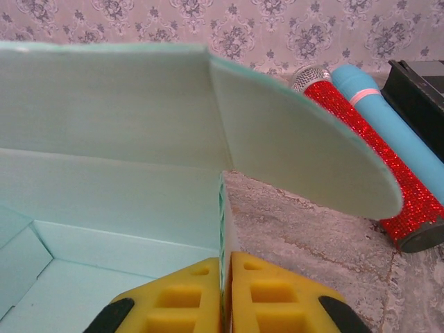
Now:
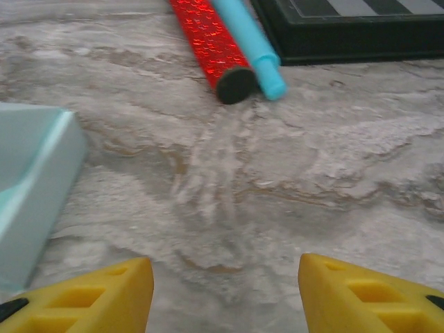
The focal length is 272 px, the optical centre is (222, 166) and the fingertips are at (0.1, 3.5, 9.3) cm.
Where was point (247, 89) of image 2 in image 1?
[439, 239]
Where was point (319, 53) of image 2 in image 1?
out of view
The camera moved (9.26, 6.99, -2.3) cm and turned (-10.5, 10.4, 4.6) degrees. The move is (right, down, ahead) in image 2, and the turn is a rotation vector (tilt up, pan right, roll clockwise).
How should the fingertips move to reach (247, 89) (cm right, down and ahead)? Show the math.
Match in image 1: (439, 239)
Lens distortion: small
With the camera's turn undone = (439, 239) rotated by (10.5, -10.4, -4.6) degrees = (366, 169)
Disparity in x = 366 - 247 = 119 px
Pixels from centre = 366 - 222 = 144 px
Depth = (focal length * move right - pixels from centre * move ahead) / disparity = (272 * 9.26 - 144 * (-2.3)) / 119 = (2518.72 - (-331.2)) / 119 = 2849.92 / 119 = 23.9 cm
Right of the camera = (x - centre x) * depth / focal length = (247 - 222) * 23.9 / 272 = 2.2 cm
Down from the camera = (y - centre y) * depth / focal length = (89 - 166) * 23.9 / 272 = -6.8 cm
From the fingertips = (right, down, depth) - fingertips = (2.2, -6.8, 23.9) - (0.1, 3.5, 9.3) = (2.1, -10.3, 14.6) cm
Between the fingers? no
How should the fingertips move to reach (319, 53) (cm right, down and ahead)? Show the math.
Match in image 1: out of view, so can't triangulate
Depth by eye ~ 27.8 cm
Right of the camera ~ 10.0 cm
Down from the camera ~ -11.7 cm
From the fingertips = (right, down, depth) - fingertips = (10.0, -11.7, 27.8) - (0.1, 3.5, 9.3) = (9.9, -15.2, 18.5) cm
Between the fingers? no
